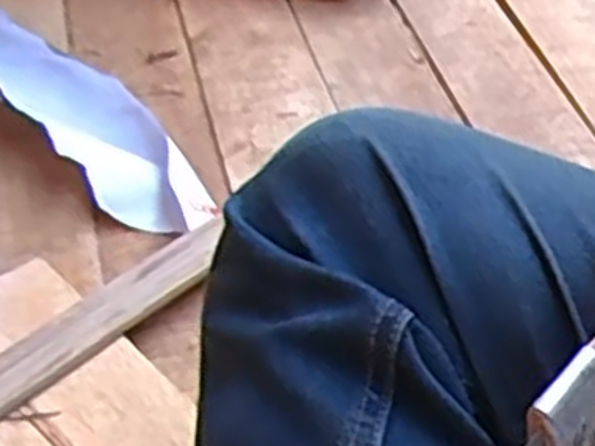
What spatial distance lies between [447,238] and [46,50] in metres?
0.509

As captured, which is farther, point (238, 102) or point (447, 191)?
point (238, 102)

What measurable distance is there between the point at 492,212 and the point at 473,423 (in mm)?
77

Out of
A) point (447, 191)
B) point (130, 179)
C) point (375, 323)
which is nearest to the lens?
point (375, 323)

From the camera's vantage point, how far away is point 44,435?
1.707 feet

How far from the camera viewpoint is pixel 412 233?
13.96 inches

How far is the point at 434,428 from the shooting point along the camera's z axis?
12.71 inches

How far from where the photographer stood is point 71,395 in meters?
0.540

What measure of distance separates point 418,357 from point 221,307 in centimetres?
9.0

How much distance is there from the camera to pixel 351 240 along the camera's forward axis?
1.177 feet

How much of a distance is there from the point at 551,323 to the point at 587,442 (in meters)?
0.100

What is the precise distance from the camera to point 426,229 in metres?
0.351

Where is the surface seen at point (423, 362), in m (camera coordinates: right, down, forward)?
(0.040, 0.044, 0.322)

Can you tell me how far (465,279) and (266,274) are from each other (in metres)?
0.071

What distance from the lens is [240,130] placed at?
75.3 centimetres

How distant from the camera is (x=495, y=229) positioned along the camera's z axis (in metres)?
0.349

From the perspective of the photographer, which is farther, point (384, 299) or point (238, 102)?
point (238, 102)

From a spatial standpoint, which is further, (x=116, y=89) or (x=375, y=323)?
(x=116, y=89)

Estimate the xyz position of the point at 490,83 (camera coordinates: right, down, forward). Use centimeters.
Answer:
(15.3, -11.1, 80.4)

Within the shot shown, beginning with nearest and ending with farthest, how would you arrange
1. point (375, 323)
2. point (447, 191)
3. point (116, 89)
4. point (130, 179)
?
1. point (375, 323)
2. point (447, 191)
3. point (130, 179)
4. point (116, 89)

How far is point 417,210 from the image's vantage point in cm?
35.7

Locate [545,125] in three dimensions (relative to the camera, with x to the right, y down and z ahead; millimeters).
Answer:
(187, -74, 760)

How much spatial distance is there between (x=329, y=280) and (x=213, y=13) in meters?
0.598
